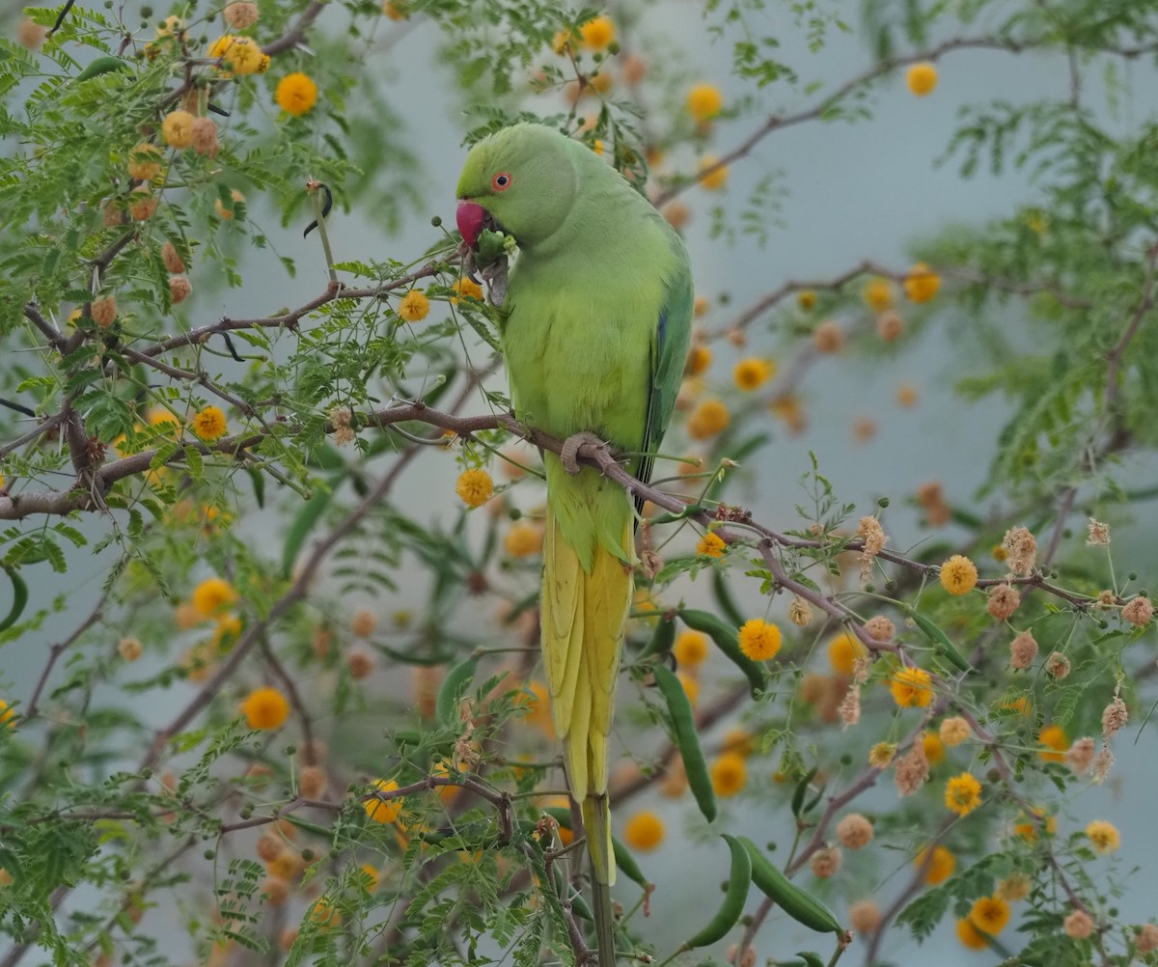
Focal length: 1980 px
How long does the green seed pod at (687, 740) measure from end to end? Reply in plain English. About 7.1 centimetres, I think.
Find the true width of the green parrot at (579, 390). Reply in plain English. I'd say 7.1 centimetres.
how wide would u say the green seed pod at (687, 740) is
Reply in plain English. About 1.0 centimetres, judging by the image.
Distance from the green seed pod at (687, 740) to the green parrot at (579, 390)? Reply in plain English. ~16.4 centimetres
